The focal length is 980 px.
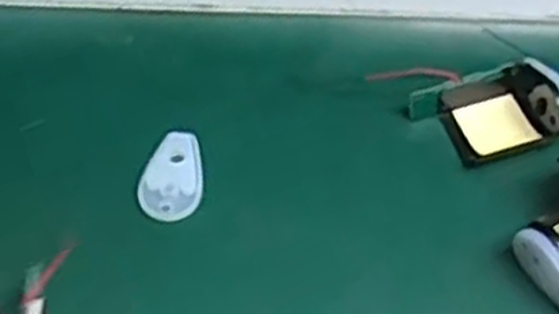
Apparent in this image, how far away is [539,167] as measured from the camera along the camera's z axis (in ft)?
1.185

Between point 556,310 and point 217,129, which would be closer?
point 556,310

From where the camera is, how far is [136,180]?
13.96 inches

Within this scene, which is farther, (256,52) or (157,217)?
(256,52)

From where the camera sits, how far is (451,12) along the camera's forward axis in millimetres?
402

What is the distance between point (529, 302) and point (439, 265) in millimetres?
33

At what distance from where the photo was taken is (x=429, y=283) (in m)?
0.344

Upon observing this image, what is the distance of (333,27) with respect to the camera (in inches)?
15.53

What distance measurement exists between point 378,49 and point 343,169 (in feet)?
0.179

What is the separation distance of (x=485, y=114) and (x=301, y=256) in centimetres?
9.1

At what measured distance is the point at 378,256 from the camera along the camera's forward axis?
0.349 metres

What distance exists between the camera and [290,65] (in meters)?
0.387

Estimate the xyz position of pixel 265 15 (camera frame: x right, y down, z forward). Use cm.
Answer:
(-0.6, -5.8, 39.7)

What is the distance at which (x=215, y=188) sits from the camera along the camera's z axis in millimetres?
358

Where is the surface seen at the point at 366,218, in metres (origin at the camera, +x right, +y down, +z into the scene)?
(0.031, 0.022, 0.356)

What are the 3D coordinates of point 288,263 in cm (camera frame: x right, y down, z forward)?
(0.3, 3.8, 34.8)

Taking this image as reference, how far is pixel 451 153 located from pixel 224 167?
85mm

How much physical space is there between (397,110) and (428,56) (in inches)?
1.04

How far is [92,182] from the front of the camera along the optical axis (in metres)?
0.351

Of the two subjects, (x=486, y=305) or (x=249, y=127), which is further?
(x=249, y=127)

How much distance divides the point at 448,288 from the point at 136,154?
0.122m
